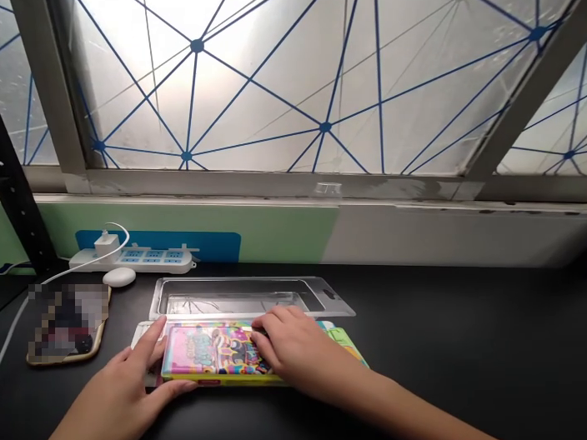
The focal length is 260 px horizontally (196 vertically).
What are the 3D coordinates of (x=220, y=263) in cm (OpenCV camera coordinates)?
(-15.8, 12.7, 56.4)

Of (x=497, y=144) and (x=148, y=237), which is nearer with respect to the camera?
(x=148, y=237)

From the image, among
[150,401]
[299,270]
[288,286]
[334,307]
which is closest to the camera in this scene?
[150,401]

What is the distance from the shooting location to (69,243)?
0.433 meters

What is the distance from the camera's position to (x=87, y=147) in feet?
1.422

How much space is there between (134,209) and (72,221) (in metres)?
0.128

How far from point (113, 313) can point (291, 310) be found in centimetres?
27.0

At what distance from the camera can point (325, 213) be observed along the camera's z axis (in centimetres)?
57.7

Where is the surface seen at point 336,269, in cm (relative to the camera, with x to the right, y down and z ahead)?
(8.9, 14.7, 63.4)

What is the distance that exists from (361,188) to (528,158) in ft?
1.293

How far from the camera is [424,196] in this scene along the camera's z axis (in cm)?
69.8

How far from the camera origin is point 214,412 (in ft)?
0.824

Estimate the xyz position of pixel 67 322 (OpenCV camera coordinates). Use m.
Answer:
(-0.549, 0.340, 0.498)

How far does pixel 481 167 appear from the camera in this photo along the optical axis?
710 millimetres

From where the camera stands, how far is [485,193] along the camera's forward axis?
748 mm

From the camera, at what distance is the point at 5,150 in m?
0.314

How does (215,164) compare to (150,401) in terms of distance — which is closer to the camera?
(150,401)

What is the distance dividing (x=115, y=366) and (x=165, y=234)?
352 mm

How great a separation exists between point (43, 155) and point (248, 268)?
22.10 inches

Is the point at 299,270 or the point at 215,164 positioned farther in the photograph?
the point at 299,270

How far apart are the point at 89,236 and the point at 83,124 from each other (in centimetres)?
28.9

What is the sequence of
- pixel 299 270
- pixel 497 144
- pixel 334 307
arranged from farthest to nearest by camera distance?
1. pixel 497 144
2. pixel 299 270
3. pixel 334 307

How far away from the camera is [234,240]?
0.550m
